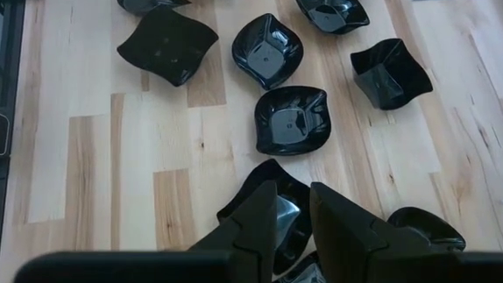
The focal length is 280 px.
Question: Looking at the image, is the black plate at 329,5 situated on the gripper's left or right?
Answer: From what I can see, right.

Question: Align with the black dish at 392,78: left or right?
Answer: Easy: right.

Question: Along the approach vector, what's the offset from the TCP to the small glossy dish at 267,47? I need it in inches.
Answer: 10.7 inches.

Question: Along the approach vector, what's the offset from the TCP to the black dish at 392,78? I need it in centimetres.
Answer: Approx. 27.7 centimetres.

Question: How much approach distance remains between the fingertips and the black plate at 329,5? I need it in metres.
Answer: 0.325 metres in the pointing direction.

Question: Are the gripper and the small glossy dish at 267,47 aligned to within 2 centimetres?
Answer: no

